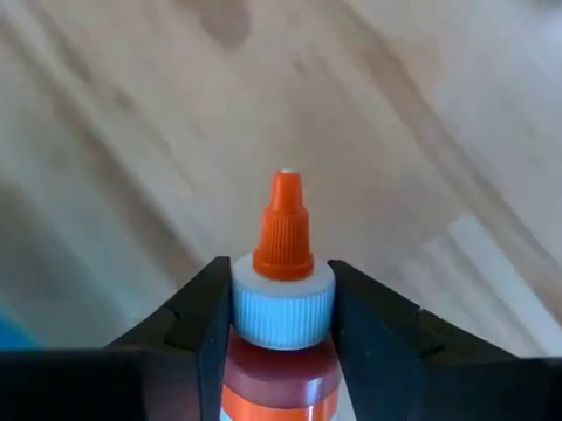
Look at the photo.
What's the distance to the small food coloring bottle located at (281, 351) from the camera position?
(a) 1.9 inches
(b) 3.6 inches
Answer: b
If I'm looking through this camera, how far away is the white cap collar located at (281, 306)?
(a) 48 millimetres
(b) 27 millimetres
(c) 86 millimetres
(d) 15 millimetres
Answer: c
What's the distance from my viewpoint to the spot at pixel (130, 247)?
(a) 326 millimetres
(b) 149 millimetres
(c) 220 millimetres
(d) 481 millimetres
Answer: b
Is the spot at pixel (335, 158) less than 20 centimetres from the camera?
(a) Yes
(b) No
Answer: a
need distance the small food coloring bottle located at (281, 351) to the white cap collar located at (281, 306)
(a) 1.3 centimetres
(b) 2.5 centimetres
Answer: a
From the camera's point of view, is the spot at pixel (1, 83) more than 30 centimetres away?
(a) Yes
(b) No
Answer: b
